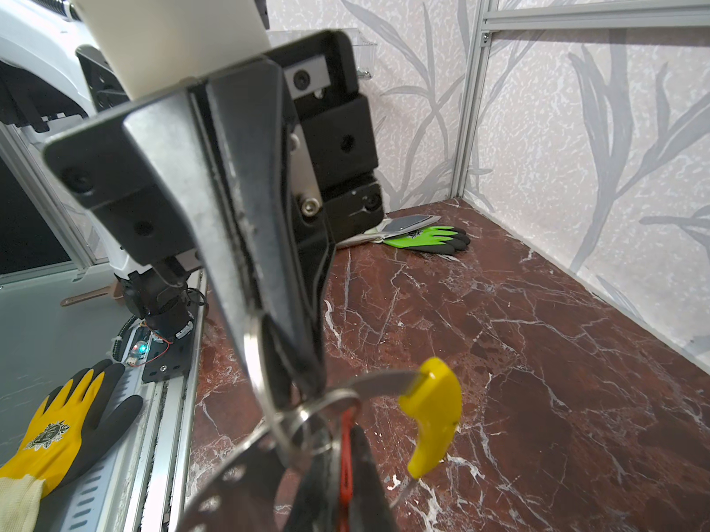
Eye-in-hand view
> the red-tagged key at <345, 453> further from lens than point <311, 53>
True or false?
False
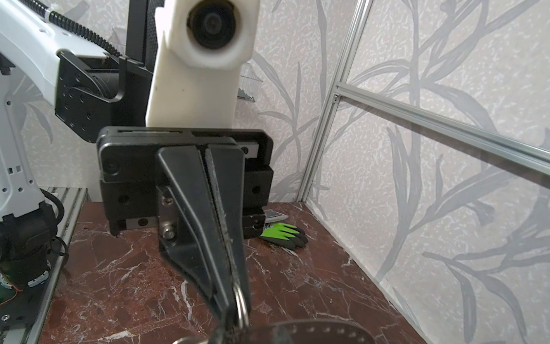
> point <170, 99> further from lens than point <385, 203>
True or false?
False
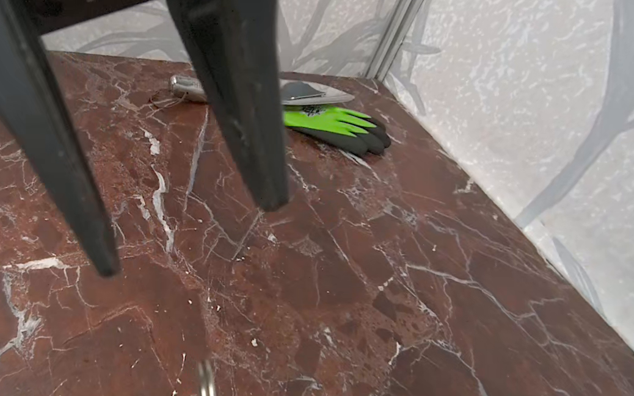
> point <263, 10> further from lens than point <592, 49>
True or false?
False
